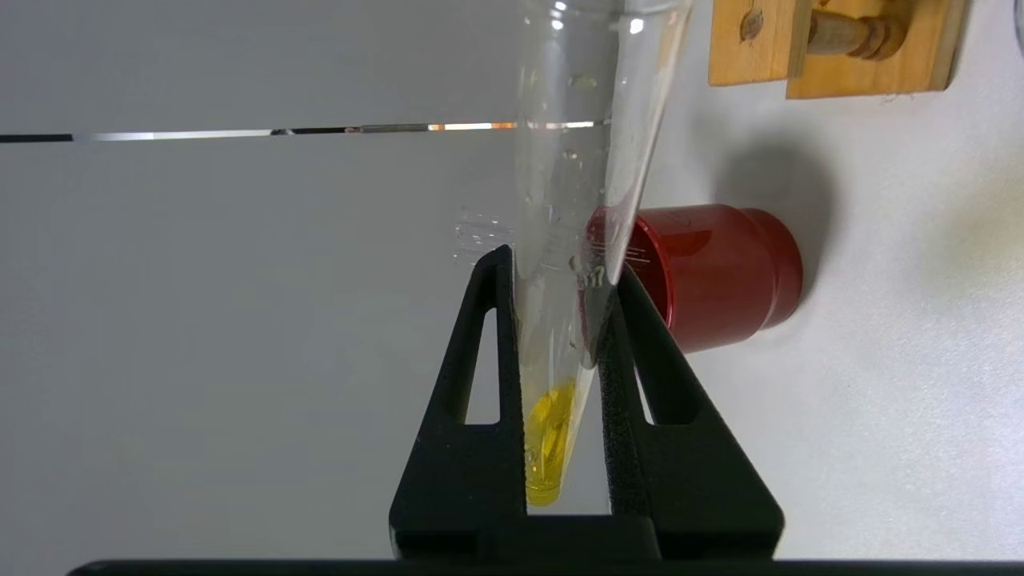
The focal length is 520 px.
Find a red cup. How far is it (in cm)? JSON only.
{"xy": [713, 257], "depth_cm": 24.6}
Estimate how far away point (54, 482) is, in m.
0.330
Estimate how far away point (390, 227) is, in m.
0.366
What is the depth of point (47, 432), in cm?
32.2
